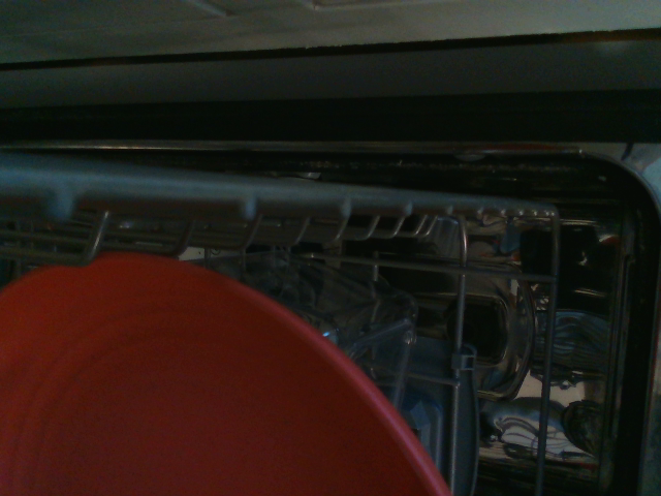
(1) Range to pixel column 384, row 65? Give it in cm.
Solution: I'd say 34.5 centimetres.
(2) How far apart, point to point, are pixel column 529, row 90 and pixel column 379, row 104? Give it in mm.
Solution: Straight line: 79 millimetres.
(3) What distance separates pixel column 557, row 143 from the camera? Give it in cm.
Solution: That's 30.9 centimetres.
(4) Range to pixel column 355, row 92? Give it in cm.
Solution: 35.8 centimetres from the camera.
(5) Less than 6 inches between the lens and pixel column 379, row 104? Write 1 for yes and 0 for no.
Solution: 0
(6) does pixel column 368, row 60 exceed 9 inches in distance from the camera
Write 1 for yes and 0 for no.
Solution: 1
